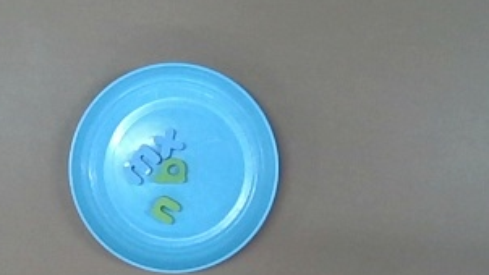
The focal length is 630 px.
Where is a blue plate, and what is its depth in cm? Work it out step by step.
Location: (227, 123)
Edges: (68, 168), (279, 168)
Span in pixels = 279 − 68 = 211 px
Real span ≈ 20.0 cm
Depth = focal length × real span / span in pixels = 630 × 20.0 / 211 = 59.7 cm
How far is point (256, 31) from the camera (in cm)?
60.3
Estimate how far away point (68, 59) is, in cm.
61.3
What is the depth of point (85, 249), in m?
0.632
